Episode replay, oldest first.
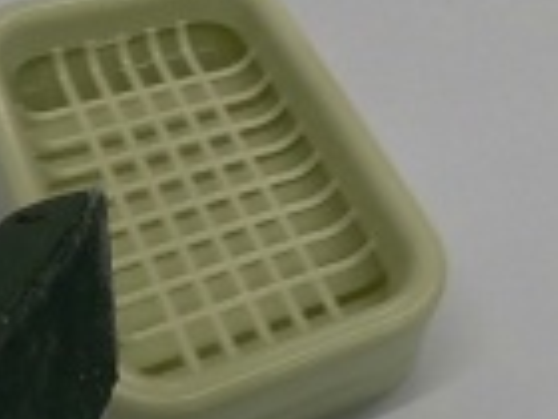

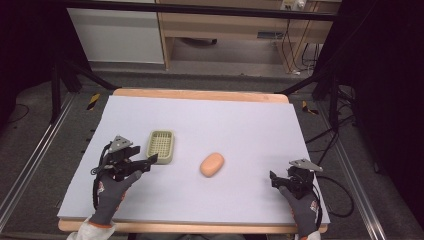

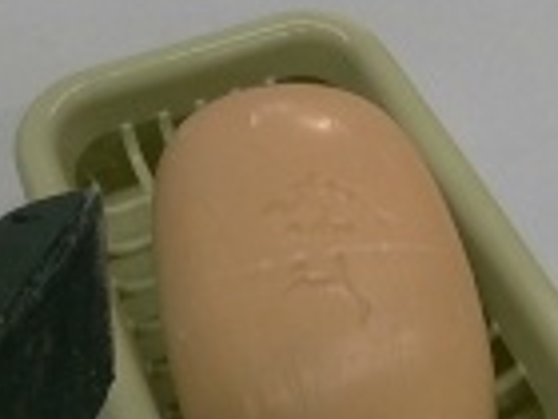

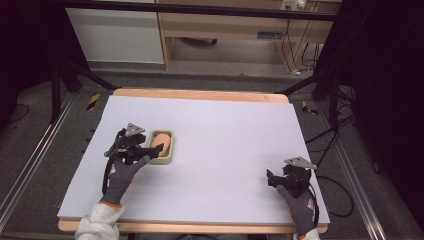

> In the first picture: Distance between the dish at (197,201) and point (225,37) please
5.8 centimeters
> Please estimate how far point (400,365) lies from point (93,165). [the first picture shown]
8.9 centimeters
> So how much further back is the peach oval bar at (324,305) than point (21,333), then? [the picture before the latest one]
6.6 centimeters
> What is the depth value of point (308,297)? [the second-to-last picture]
14.4 centimeters
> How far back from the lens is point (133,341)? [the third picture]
16.7 centimeters
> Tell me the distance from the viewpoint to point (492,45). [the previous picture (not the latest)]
23.8 centimeters
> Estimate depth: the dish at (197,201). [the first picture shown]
21.2 centimeters
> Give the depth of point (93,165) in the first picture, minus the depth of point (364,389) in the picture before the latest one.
7.8 centimeters
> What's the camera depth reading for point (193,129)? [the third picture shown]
16.9 centimeters
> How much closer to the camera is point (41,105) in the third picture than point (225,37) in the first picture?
6.7 centimeters
